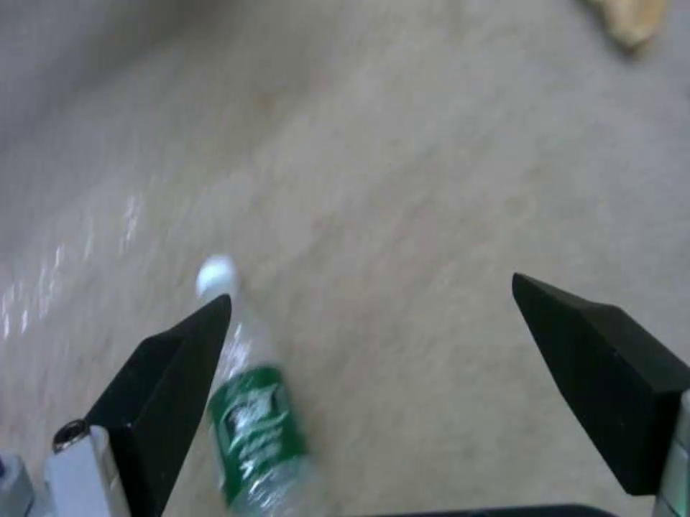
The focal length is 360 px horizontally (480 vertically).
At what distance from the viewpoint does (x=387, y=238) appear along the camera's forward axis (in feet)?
1.12

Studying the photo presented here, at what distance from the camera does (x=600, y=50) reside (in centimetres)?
45.2

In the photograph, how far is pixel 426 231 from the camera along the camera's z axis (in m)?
0.35

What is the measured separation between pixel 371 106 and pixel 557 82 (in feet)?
0.76

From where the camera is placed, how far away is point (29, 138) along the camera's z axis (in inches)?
14.79

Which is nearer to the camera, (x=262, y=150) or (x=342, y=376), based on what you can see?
(x=342, y=376)

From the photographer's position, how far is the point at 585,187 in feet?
1.22

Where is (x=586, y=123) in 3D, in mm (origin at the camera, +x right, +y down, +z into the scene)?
(277, -113, 404)

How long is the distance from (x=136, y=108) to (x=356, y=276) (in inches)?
11.42

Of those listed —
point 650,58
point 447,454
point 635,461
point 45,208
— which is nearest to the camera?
point 635,461

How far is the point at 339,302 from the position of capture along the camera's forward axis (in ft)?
1.04

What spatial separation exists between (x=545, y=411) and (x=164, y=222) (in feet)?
1.19

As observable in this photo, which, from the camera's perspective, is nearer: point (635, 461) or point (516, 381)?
point (635, 461)

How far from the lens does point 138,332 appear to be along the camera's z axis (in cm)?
30.1

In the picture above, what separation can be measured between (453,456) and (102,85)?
471 millimetres

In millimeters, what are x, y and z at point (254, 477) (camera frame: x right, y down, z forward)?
(-53, 97, 205)

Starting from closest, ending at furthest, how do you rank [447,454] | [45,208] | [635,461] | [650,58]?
[635,461] → [447,454] → [45,208] → [650,58]

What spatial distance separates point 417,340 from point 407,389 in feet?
0.11

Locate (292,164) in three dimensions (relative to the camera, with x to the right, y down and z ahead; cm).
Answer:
(-5.5, -7.1, 37.2)

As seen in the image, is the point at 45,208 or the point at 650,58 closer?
the point at 45,208

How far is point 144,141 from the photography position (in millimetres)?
378

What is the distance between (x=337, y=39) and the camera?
44.8 cm

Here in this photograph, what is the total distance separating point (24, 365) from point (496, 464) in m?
0.38
